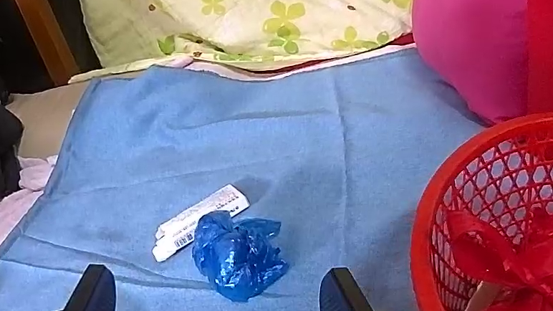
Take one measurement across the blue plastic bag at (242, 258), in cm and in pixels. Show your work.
Physical size ~ 9.2 cm
Edges: (192, 249), (288, 267)
Apparent size = sqrt((288 - 192)**2 + (267 - 249)**2) = 98 px
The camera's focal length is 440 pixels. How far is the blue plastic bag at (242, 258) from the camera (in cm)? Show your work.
Depth = focal length * physical size / apparent size = 440 * 9.2 / 98 = 41.3 cm
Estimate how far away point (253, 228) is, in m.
0.41
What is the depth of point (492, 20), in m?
0.41
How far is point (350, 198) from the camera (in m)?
0.46
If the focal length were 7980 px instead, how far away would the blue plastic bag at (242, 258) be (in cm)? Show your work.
Depth = focal length * physical size / apparent size = 7980 * 9.2 / 98 = 749.1 cm
